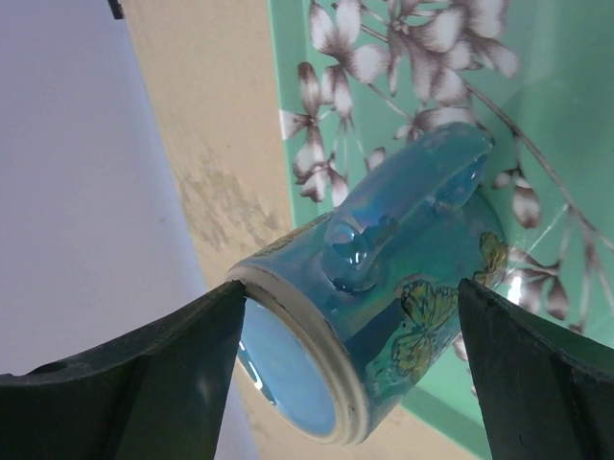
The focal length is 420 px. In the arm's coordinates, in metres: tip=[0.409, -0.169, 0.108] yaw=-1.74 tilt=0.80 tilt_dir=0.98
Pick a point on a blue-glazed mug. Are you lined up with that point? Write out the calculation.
Blue-glazed mug: at (351, 326)
Going straight down, the gripper lands at: (349, 309)
Gap right in the picture ≈ 0.012 m
Gap up in the picture ≈ 0.006 m (measured in the arm's xy plane; from this camera angle, the point appears below the landing spot)
Picture right, in the arm's axes = (cos(yaw), sin(yaw)) = (cos(-1.74), sin(-1.74)) = (-0.168, -0.986)
Picture up, in the arm's axes = (-sin(yaw), cos(yaw)) = (0.986, -0.168)
Move = gap right · picture right + gap up · picture up = 0.012 · (-0.168, -0.986) + 0.006 · (0.986, -0.168) = (0.004, -0.013) m
Target = tip + move = (0.409, -0.169) + (0.004, -0.013) = (0.413, -0.182) m
Length of the move = √(0.004² + (-0.013)²) = 0.014 m
Lined up (within 0.02 m)? 0.014 < 0.02, so yes
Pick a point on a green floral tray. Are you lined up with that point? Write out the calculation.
Green floral tray: at (591, 81)
Going straight down, the gripper lands at: (349, 309)
Gap right in the picture ≈ 0.036 m
Gap up in the picture ≈ 0.070 m
Picture right, in the arm's axes = (cos(yaw), sin(yaw)) = (cos(-1.74), sin(-1.74)) = (-0.168, -0.986)
Picture up, in the arm's axes = (-sin(yaw), cos(yaw)) = (0.986, -0.168)
Move = gap right · picture right + gap up · picture up = 0.036 · (-0.168, -0.986) + 0.070 · (0.986, -0.168) = (0.063, -0.047) m
Target = tip + move = (0.409, -0.169) + (0.063, -0.047) = (0.472, -0.216) m
Length of the move = √(0.063² + (-0.047)²) = 0.079 m
Lined up (within 0.02 m)? 0.079 ≥ 0.02, so no
